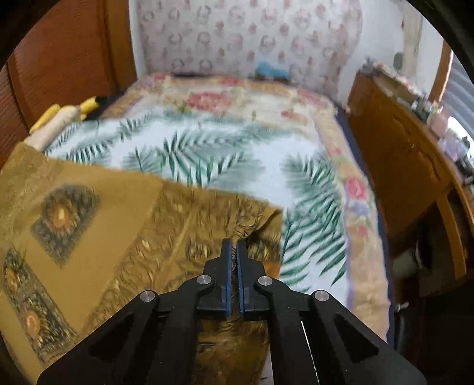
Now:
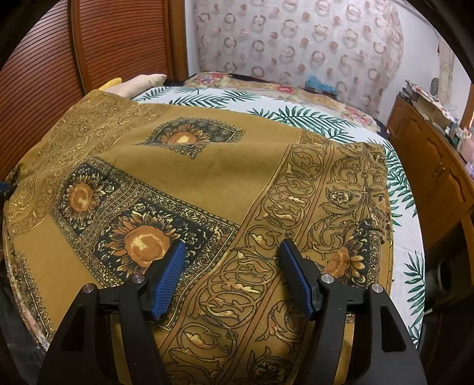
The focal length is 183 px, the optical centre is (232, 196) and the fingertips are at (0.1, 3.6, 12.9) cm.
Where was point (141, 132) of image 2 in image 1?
[38, 205]
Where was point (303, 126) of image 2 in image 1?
[184, 163]
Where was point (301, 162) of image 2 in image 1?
[144, 249]
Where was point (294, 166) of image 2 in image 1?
[136, 255]
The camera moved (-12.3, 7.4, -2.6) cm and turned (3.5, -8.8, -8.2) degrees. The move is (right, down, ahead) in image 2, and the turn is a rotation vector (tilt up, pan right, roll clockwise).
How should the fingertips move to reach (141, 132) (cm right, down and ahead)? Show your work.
Same point in image 1: (38, 205)
Lens distortion: noticeable, but triangulation still works here
Corrected for the turn = (38, 205) rotated by (-3.5, 8.8, 8.2) degrees = (89, 192)
Parallax in y = 192 - 132 = 60 px
Pixels from centre = 192 - 196 = -4 px
Depth = (focal length * move down - pixels from centre * move ahead) / parallax = (183 * 7.4 - (-4) * (-2.6)) / 60 = (1354.2 - 10.4) / 60 = 1343.8 / 60 = 22.4 cm
Right of the camera: about -12.7 cm
Down from the camera: about -8.9 cm
From the fingertips = (right, down, depth) - fingertips = (-12.7, -8.9, 22.4) - (0.1, 3.6, 12.9) = (-12.8, -12.5, 9.5) cm
Between the fingers? no
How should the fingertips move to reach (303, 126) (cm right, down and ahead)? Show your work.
Same point in image 1: (184, 163)
Lens distortion: too large to triangulate
Estimated depth: about 24.1 cm
Right of the camera: about 10.5 cm
Down from the camera: about -10.4 cm
From the fingertips = (right, down, depth) - fingertips = (10.5, -10.4, 24.1) - (0.1, 3.6, 12.9) = (10.4, -14.0, 11.2) cm
Between the fingers? no
